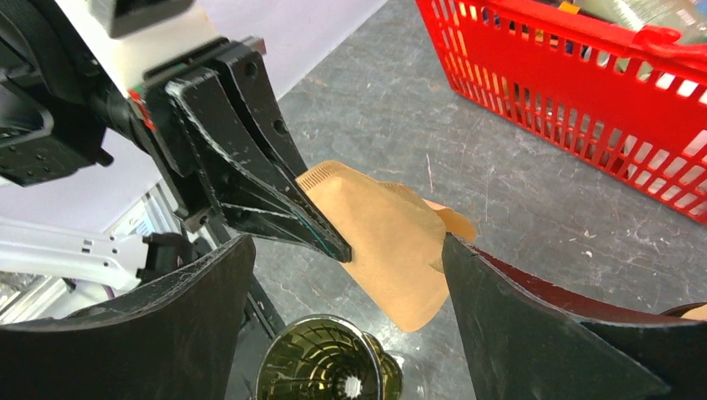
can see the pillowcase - No
nearest pick (the surface at (278, 82), the filter at pixel (393, 233)) - The filter at pixel (393, 233)
